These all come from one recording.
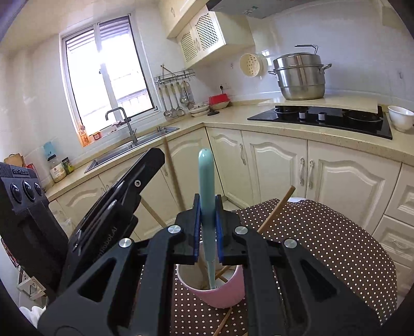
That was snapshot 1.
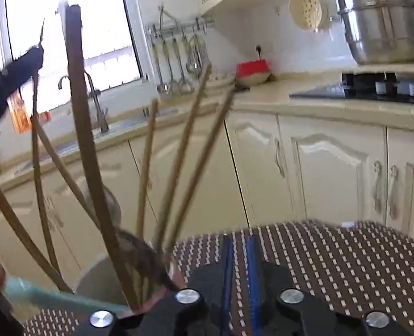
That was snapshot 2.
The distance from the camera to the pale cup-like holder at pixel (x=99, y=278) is 19 cm.
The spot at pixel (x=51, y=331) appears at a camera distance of 26 cm.
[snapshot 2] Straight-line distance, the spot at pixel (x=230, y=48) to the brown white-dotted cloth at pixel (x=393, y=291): 175 cm.
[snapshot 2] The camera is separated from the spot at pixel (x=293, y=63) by 144 cm.
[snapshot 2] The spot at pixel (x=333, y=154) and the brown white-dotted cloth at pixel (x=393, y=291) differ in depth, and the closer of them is the brown white-dotted cloth at pixel (x=393, y=291).
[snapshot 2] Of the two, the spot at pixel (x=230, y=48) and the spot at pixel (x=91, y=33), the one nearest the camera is the spot at pixel (x=91, y=33).
